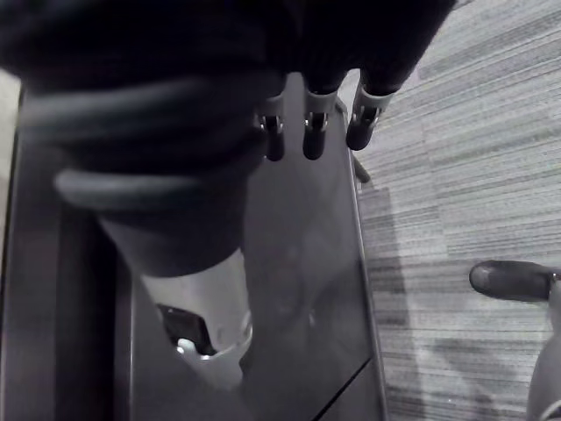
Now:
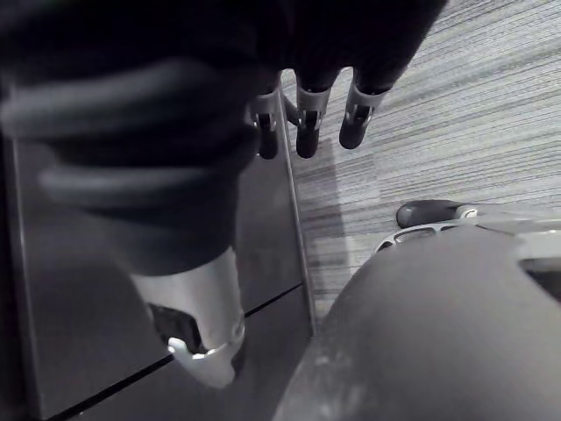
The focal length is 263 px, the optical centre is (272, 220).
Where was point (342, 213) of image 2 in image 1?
[402, 267]
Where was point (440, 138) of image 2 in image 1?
[519, 193]
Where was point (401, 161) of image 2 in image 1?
[473, 216]
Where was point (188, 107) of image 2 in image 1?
on the gripper
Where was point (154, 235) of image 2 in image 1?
on the gripper
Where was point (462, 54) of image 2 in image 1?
[540, 108]
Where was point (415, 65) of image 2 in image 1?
[486, 117]
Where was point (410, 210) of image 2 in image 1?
[487, 272]
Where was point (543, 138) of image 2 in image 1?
out of view
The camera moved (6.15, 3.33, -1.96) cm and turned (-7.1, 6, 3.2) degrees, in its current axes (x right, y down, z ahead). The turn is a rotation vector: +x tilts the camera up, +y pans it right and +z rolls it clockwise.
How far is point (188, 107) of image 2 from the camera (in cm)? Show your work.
Match in image 1: it moves with the camera, so can't triangulate
Depth by eye ≈ 4.4 cm
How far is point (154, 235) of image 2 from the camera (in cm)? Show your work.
Match in image 1: it moves with the camera, so can't triangulate
Depth by eye ≈ 5.5 cm
